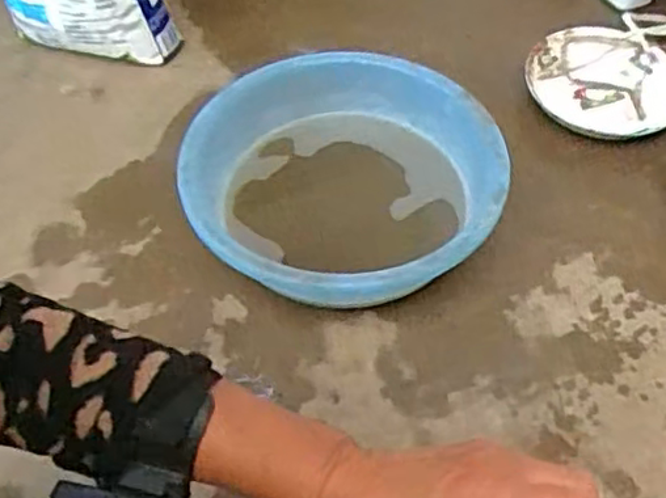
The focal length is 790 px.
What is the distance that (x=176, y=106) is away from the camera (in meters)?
1.00

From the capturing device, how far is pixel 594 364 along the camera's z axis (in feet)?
2.41

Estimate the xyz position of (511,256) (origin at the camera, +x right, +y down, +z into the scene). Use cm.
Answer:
(18.8, 0.8, 81.7)

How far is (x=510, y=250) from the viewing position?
0.82 meters

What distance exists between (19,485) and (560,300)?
1.729 feet

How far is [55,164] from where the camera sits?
3.070 ft

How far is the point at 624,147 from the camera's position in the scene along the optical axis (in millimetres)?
926

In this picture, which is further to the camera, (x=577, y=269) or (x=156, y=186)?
(x=156, y=186)

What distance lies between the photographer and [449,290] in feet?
2.60

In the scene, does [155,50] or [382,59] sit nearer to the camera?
[382,59]

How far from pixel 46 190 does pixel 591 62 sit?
26.83 inches

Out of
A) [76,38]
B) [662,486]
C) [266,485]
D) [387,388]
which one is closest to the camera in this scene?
[266,485]

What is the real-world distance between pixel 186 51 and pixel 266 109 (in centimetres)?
24.5

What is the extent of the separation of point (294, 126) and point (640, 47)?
46.7cm

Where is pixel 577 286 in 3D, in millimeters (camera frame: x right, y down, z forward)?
(251, 38, 796)

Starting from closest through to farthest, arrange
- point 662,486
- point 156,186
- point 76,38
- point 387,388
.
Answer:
point 662,486, point 387,388, point 156,186, point 76,38

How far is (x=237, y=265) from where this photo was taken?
0.72 m

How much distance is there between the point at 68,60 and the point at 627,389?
0.79 metres

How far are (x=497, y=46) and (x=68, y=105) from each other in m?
0.66

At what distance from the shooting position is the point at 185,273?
82.9 cm

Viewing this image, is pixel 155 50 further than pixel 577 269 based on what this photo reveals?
Yes

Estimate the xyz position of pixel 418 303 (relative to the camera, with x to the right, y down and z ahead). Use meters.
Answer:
(0.086, 0.054, 0.786)

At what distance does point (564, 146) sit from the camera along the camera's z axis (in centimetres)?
95.4
